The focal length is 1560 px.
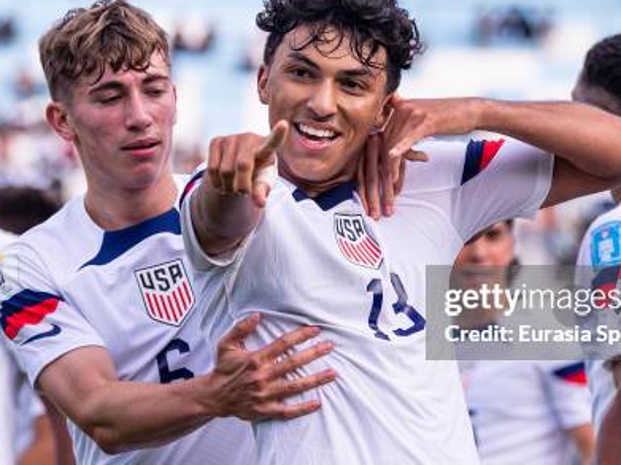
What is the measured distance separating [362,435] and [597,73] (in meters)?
2.58

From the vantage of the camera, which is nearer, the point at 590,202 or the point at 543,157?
the point at 543,157

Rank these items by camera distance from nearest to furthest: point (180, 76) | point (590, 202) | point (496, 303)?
point (496, 303), point (590, 202), point (180, 76)

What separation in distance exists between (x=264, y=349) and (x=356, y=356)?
0.78 ft

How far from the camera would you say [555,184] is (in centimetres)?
416

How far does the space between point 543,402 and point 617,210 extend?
140 centimetres

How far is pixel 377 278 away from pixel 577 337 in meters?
2.58

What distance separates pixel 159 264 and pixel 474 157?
3.50 feet

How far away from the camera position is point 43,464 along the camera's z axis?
6955 millimetres

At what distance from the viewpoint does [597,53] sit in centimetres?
585

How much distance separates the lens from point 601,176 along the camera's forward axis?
414 cm

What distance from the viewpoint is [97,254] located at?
471 centimetres

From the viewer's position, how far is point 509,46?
28.2m

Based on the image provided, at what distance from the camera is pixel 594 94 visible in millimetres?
5821

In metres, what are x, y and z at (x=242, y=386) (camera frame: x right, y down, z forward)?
(-0.16, 0.36, 3.64)

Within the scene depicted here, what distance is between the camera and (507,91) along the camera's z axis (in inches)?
1067

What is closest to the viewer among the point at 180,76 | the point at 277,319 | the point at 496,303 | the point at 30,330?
the point at 277,319

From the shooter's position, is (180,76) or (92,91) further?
(180,76)

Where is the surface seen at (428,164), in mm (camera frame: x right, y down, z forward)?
(309, -179, 4102)

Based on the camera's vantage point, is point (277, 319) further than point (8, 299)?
No

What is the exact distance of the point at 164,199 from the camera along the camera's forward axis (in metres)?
4.82

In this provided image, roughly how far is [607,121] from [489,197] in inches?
14.4

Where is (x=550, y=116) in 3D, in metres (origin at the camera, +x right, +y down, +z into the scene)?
(0.62, -0.30, 4.02)
